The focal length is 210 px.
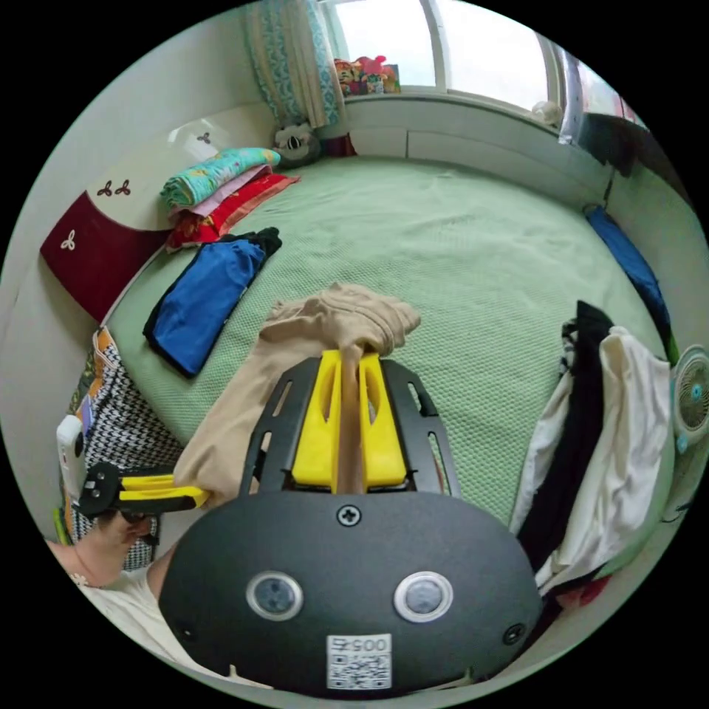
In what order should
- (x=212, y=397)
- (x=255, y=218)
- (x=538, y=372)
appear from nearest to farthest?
(x=538, y=372) → (x=212, y=397) → (x=255, y=218)

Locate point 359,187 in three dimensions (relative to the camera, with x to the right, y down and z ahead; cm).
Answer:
(0.9, -63.0, 61.7)

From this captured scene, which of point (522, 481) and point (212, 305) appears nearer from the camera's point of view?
point (522, 481)

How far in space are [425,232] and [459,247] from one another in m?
0.089

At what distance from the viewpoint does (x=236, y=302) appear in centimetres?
36.9

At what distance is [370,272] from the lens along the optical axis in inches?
14.30

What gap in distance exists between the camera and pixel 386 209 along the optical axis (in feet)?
1.627

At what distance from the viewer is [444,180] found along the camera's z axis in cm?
63.4

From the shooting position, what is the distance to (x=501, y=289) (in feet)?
1.013

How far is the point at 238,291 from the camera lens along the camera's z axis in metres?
0.361

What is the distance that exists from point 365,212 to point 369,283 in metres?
0.306

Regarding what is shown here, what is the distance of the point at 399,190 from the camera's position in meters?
0.577

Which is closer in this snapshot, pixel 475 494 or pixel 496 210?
pixel 475 494

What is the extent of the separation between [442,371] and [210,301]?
1.444 ft

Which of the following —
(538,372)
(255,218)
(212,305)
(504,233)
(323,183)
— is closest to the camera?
(538,372)

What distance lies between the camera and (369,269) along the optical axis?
1.204 feet

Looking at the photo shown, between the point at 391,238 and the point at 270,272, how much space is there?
0.903ft

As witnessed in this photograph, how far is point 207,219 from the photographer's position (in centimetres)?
55.1

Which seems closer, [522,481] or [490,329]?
[522,481]

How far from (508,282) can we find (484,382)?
226 millimetres

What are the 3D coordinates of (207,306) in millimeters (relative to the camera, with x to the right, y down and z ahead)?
(-302, -102, 347)

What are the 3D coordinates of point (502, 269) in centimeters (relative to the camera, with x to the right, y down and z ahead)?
(29.5, -17.8, 33.4)

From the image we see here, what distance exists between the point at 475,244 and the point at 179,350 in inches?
26.55
